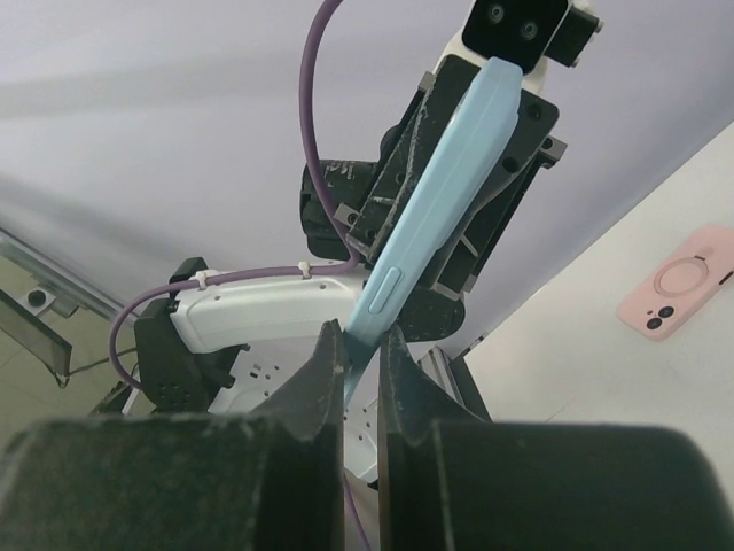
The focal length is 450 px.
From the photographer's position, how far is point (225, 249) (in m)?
0.72

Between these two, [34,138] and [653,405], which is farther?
[34,138]

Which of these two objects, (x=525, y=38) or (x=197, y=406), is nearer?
(x=525, y=38)

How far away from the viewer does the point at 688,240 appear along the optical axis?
53.3 centimetres

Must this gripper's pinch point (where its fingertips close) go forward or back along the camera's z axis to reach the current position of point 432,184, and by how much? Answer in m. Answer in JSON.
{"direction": "back", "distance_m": 0.041}

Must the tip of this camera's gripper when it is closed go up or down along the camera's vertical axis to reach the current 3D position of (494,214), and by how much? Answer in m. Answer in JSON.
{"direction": "up", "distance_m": 0.049}

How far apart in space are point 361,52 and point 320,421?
63.0 centimetres

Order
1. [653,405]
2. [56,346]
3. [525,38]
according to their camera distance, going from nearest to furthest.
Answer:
[525,38]
[653,405]
[56,346]

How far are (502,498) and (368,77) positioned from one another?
0.66m

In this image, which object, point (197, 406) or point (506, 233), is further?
point (506, 233)

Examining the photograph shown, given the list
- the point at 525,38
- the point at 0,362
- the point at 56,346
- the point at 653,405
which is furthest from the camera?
the point at 0,362

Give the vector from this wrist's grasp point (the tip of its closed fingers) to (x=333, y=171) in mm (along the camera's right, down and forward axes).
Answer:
(-21, -89, 141)

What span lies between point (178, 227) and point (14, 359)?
8.377 ft

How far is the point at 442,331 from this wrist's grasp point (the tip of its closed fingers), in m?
0.18

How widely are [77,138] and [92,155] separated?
0.093 ft

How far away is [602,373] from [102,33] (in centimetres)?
75.9

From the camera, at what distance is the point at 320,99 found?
0.63 m

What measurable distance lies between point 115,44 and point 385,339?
2.154 feet

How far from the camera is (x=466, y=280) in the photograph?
0.709 ft

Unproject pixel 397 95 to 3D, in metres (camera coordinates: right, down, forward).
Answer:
(0.042, -0.263, 0.633)

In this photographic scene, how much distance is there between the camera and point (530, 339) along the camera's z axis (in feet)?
2.14

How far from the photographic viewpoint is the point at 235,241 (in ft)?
2.35

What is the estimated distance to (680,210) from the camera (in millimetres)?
584

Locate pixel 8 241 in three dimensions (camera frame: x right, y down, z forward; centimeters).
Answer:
(-55.0, -6.0, 67.8)

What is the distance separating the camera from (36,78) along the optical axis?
1.965 ft

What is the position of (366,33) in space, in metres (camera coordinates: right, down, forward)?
(-0.002, -0.332, 0.597)

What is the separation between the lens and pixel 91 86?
1.988 feet
